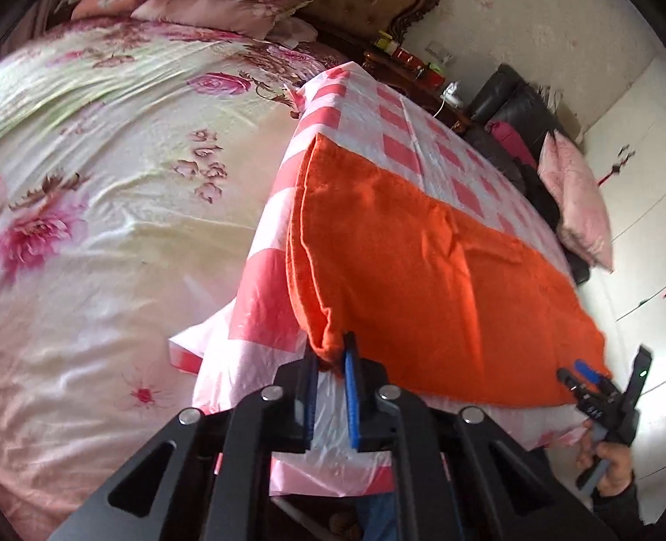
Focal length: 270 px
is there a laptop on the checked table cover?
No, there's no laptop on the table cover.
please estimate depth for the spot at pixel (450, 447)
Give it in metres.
0.06 m.
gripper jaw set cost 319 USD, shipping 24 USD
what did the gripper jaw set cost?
319 USD
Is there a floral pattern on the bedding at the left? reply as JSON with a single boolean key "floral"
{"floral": true}
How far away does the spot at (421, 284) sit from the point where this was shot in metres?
0.18 m.
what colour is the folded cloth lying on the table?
The folded cloth is orange.
